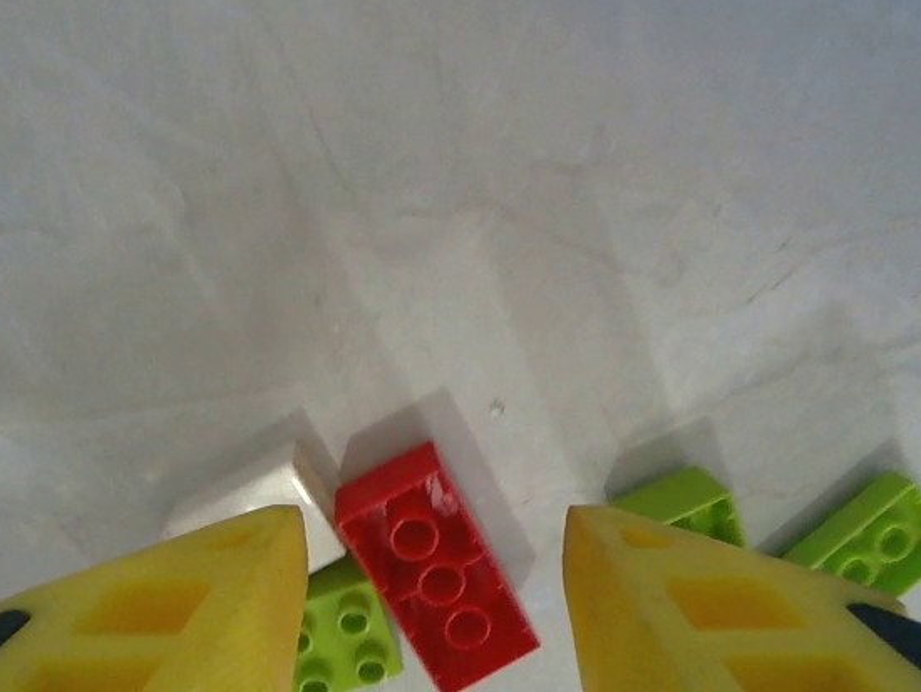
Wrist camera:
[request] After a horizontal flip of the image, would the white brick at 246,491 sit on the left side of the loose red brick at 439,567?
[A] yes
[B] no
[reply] B
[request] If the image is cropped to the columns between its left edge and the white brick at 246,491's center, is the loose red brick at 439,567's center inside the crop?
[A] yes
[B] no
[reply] B
